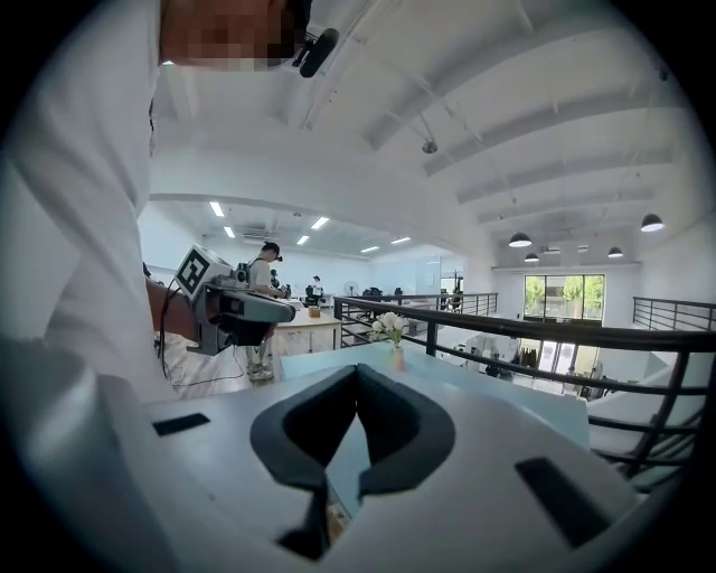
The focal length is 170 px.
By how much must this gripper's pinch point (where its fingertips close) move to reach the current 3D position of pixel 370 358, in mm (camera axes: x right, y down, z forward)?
(88, 385, 810)

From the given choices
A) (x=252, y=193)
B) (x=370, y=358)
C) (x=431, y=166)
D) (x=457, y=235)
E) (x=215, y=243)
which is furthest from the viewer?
(x=215, y=243)

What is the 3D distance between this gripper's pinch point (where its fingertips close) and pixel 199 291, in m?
0.219

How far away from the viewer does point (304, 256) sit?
577.6cm

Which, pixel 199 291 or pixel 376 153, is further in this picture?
pixel 376 153

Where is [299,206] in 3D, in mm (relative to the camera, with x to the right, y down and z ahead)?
(-749, -991, 2025)

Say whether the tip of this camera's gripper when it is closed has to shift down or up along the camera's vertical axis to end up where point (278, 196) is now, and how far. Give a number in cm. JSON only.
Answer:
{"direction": "up", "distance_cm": 113.1}

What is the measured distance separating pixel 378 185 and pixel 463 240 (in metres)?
3.114

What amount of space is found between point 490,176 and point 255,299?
482.0 centimetres

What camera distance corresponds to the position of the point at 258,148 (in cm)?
168.6

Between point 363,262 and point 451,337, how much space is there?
3.980 meters

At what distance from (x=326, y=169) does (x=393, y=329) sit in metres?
2.475

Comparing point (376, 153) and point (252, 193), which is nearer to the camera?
point (252, 193)

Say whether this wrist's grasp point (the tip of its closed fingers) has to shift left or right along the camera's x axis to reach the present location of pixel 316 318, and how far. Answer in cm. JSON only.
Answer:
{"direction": "left", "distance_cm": 49.7}

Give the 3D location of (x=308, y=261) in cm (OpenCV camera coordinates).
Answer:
(-172.2, -75.1, 581.7)

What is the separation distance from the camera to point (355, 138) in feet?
7.664

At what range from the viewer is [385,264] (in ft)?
20.699

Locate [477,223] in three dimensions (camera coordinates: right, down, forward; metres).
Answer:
(3.991, -1.965, 4.726)

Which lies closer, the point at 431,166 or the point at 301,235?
the point at 431,166

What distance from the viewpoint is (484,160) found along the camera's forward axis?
245.3 centimetres

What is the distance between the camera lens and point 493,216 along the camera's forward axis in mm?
4179

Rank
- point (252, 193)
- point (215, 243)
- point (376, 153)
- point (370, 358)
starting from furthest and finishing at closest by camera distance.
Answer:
point (215, 243), point (376, 153), point (252, 193), point (370, 358)

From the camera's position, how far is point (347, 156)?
238.7 cm

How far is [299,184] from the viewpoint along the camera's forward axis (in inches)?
78.95

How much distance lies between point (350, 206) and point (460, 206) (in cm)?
372.6

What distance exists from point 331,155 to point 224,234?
16.552 ft

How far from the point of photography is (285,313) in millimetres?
229
